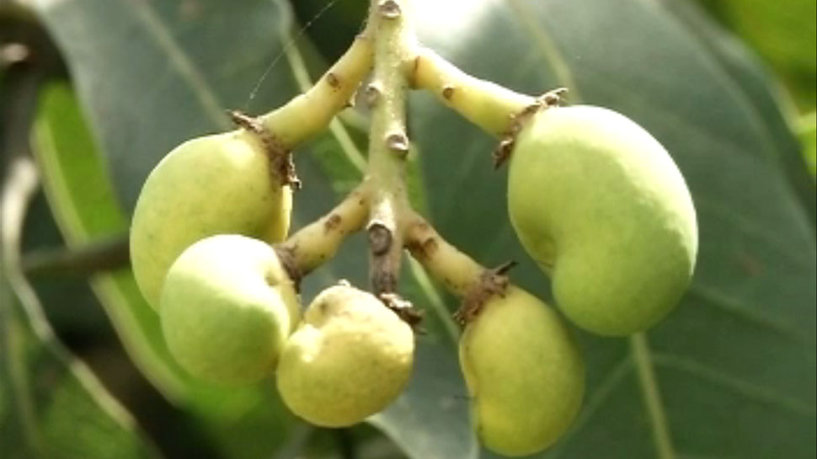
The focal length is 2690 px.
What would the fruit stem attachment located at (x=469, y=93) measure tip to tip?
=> About 0.012 meters.
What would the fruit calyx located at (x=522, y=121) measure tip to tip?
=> About 0.011 meters.
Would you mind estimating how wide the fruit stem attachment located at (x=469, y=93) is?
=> About 0.004 meters.
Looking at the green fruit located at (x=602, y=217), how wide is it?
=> About 0.017 meters.
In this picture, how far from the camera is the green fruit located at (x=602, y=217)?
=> About 0.271 meters.
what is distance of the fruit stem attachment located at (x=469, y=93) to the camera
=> About 0.290 meters.
